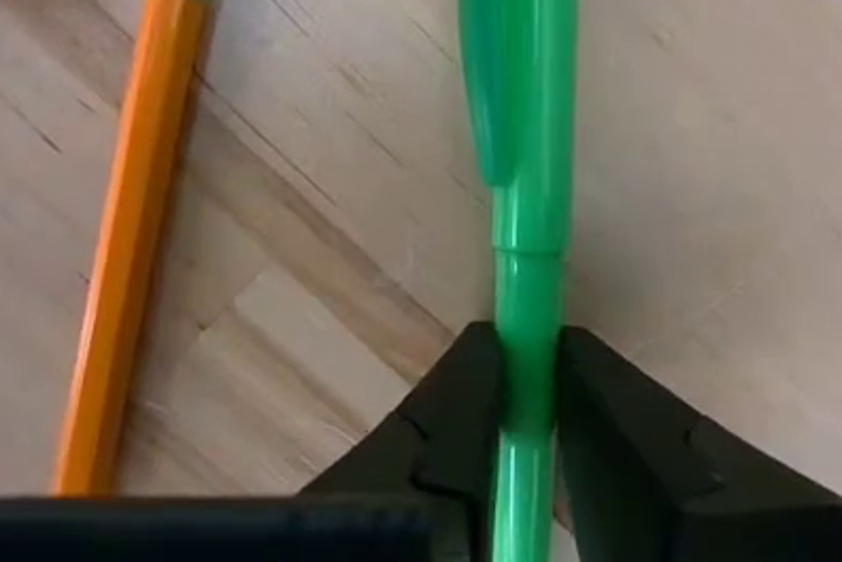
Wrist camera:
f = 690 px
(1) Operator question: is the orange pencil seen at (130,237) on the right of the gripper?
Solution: no
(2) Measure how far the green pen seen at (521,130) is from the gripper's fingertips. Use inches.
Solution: 1.6 in
